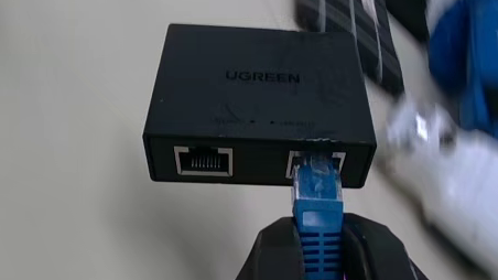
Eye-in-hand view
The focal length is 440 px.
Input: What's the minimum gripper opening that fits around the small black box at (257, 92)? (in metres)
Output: 0.056
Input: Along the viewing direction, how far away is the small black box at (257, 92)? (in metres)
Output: 0.114
